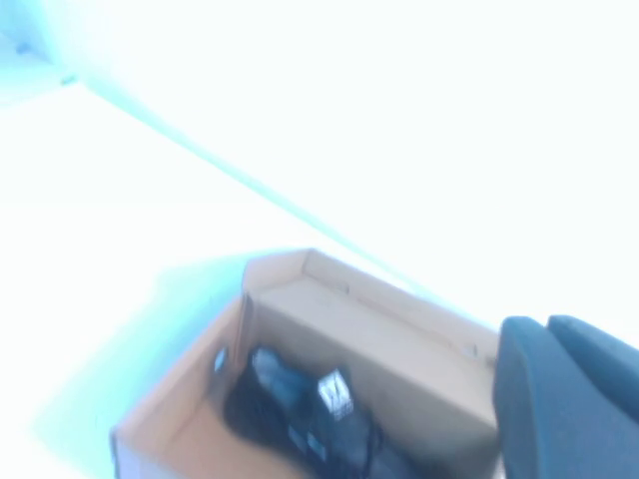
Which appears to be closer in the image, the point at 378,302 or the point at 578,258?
the point at 578,258

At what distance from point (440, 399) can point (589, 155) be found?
0.287 metres

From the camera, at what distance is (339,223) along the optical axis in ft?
2.959

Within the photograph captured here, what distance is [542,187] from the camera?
660 mm

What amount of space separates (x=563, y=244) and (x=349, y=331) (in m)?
0.261

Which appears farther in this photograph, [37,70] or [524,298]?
[37,70]

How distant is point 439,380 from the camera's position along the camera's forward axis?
649mm

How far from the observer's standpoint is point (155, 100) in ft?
3.384

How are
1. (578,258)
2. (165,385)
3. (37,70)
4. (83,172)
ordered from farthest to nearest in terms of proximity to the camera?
(37,70) > (83,172) > (578,258) > (165,385)

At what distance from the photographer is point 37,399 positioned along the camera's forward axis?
669 millimetres

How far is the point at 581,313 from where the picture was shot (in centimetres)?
72.0

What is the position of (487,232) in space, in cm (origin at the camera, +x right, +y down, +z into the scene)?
(21.7, -1.8, 73.9)

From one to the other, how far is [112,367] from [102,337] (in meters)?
0.048

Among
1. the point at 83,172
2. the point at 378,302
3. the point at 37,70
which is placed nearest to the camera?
the point at 378,302

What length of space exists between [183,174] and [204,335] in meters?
0.453

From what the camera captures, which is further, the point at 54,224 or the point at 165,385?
the point at 54,224

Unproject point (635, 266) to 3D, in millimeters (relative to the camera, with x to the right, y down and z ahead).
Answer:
(345, 22, 645)

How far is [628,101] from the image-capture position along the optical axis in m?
0.558

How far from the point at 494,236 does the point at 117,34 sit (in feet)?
2.254

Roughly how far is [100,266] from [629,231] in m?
0.649

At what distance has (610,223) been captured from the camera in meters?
0.635

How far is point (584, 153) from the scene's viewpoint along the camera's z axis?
2.002 feet

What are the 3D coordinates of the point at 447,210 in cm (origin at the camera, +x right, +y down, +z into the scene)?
(17.3, -4.6, 75.9)
